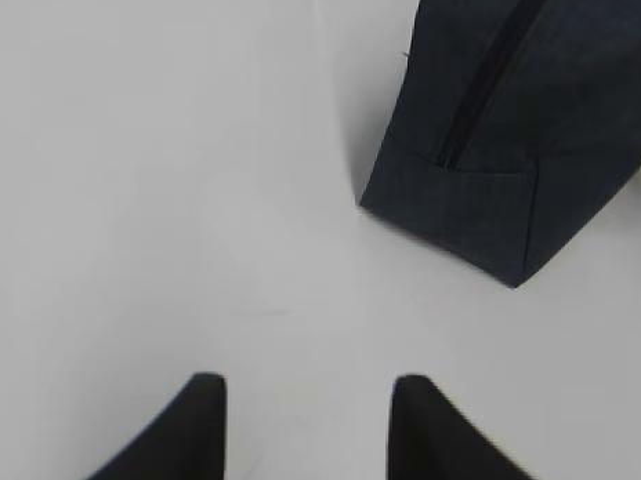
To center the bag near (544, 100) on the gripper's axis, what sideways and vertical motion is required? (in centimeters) right: 12.2 centimetres and up: 1.2 centimetres
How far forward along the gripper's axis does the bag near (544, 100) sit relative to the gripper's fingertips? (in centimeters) 24.9 centimetres
